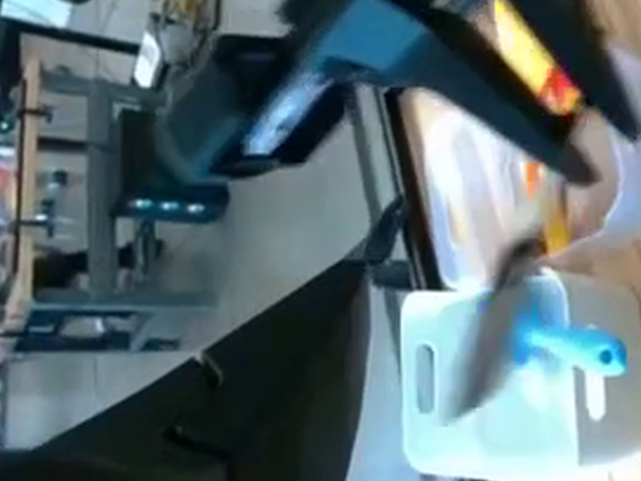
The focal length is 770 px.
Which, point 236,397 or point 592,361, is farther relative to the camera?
point 592,361

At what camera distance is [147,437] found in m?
0.072

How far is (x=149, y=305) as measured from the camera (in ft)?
12.494

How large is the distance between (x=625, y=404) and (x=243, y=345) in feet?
1.513

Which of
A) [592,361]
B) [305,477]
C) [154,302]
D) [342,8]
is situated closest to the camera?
[305,477]

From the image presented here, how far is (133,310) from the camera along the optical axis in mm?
3846

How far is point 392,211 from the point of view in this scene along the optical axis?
0.776 m

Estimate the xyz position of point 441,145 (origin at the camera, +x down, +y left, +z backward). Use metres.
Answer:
(-0.095, -0.121, -0.747)

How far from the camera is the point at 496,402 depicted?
0.643m

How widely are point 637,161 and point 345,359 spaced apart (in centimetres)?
42.1

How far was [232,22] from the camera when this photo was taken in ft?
13.607

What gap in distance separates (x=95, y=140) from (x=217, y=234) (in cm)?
76.5

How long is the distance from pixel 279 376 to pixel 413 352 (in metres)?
0.583

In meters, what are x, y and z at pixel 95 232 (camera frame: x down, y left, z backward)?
(-0.049, 1.020, -3.803)

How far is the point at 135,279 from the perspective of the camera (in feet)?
13.694

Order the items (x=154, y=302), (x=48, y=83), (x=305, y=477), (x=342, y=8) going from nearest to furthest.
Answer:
(x=305, y=477) < (x=342, y=8) < (x=154, y=302) < (x=48, y=83)

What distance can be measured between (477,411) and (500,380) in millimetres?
33

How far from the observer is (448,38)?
199 mm

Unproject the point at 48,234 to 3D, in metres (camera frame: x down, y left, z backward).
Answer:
(-0.039, 1.253, -3.892)

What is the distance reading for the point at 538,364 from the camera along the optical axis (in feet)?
1.976

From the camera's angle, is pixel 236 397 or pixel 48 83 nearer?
pixel 236 397

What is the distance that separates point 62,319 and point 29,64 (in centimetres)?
130.9

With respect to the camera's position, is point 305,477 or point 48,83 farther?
point 48,83
